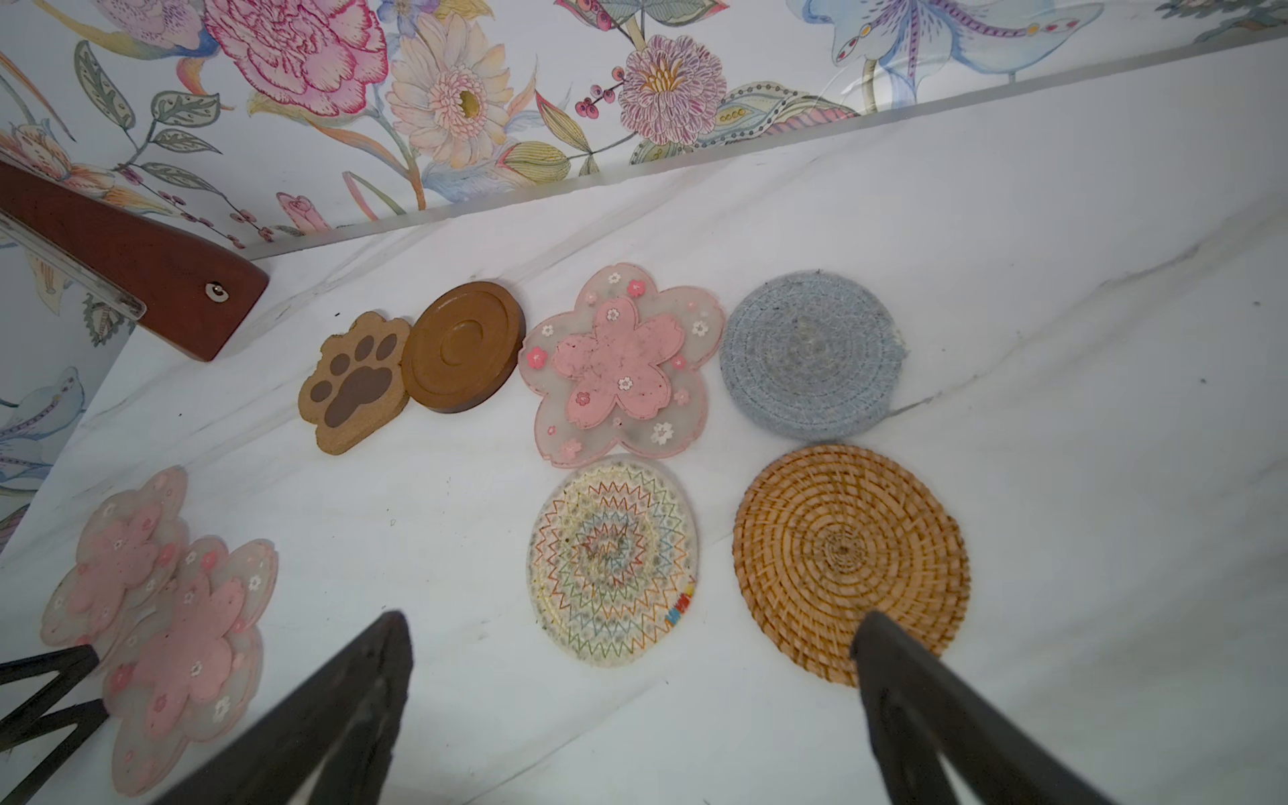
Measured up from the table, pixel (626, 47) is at 7 cm.
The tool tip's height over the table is 16 cm.
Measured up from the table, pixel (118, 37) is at 19 cm.
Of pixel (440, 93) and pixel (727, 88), pixel (727, 88) is lower.
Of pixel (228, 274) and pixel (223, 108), pixel (223, 108) is higher.
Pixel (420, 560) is 0 cm above the table.
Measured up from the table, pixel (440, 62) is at 10 cm.
